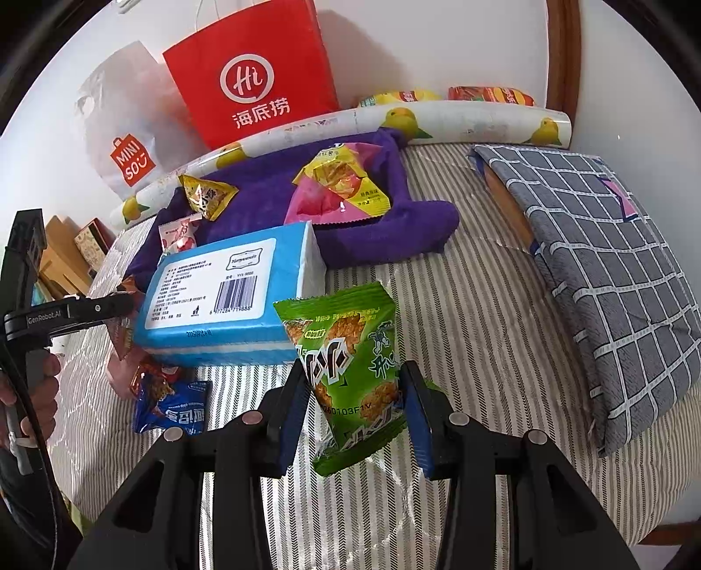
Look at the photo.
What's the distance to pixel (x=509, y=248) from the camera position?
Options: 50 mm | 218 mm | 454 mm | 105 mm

218 mm

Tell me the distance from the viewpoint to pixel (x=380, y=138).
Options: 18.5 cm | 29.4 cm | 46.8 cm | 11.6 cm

29.4 cm

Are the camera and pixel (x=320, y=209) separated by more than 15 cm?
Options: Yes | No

Yes

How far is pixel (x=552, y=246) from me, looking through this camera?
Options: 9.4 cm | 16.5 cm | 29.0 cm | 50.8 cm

16.5 cm

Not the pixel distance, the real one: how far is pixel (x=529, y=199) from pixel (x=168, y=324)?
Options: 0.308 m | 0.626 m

0.308 m

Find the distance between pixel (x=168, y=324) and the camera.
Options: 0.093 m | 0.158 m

0.158 m

